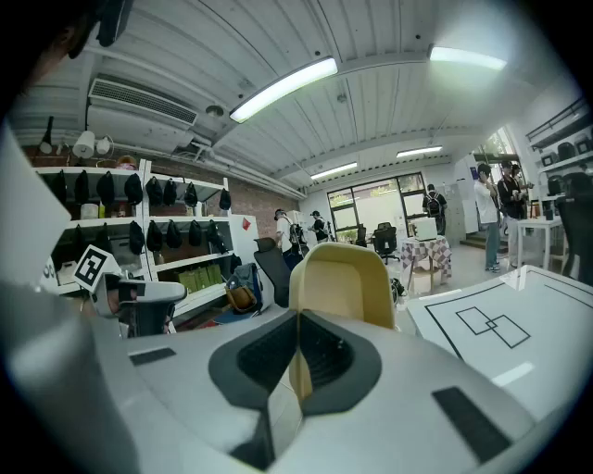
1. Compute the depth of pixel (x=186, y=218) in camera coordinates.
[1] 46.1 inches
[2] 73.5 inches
[1] 46.1 inches
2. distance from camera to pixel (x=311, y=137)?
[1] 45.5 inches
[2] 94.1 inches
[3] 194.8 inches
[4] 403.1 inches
[2] 94.1 inches
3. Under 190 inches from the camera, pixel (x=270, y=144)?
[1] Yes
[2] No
[1] Yes
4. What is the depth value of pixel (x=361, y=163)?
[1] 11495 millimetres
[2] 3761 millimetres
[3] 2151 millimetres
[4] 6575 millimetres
[2] 3761 millimetres
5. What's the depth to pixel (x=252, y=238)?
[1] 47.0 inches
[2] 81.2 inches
[2] 81.2 inches
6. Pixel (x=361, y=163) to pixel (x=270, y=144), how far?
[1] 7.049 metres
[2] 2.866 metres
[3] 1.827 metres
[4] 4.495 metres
[2] 2.866 metres
